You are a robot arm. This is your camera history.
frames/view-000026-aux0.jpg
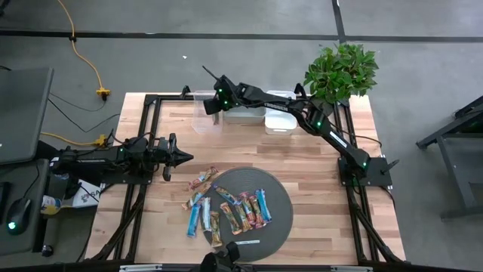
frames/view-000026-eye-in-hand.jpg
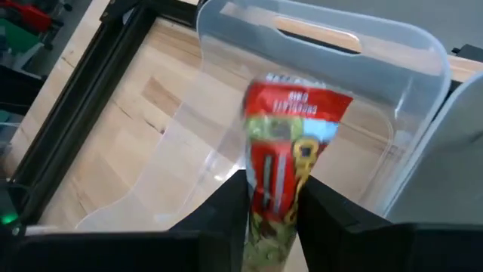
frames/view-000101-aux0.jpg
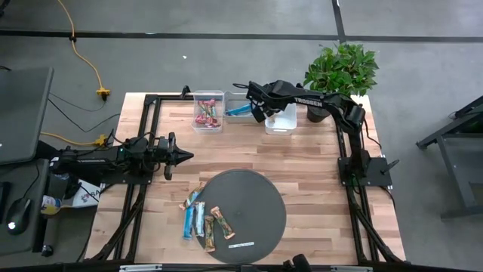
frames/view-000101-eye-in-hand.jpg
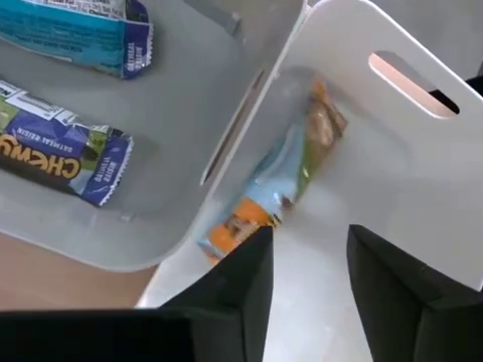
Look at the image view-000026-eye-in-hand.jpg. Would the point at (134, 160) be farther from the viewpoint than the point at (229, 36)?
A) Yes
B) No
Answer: A
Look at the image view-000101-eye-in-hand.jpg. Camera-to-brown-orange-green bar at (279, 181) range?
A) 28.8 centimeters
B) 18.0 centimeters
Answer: B
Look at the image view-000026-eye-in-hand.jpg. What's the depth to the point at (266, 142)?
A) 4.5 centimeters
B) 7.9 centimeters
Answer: B
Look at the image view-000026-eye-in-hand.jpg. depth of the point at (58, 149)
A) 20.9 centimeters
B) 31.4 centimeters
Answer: B
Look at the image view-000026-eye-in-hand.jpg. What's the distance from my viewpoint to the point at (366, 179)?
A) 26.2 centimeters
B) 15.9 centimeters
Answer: B
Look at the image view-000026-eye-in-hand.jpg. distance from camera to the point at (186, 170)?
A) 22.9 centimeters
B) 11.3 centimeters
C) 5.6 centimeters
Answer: A
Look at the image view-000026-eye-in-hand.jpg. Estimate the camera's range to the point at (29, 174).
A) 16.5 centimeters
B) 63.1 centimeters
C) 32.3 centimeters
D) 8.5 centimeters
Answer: C
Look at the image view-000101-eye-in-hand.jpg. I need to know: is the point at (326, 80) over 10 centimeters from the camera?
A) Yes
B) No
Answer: A
